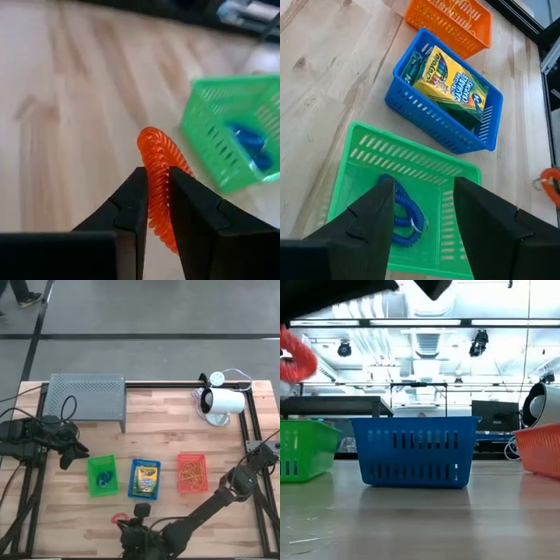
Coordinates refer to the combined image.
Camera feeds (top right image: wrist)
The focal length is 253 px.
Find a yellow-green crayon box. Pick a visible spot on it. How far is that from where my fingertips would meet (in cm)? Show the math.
Where the fingertips would meet: pixel (426, 186), depth ≈ 11.0 cm
Yellow-green crayon box: pixel (452, 78), depth ≈ 31.7 cm
Forward = object depth - fingertip depth = 31.7 - 11.0 = 20.7 cm
Right of the fingertips ≈ 5.1 cm
Down from the fingertips ≈ -10.0 cm
Distance = √(forward² + right² + down²) = √(20.7² + 5.1² + (-10.0)²) = 23.5 cm
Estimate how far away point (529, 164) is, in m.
0.42
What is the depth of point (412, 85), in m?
0.29
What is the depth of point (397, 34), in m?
0.38
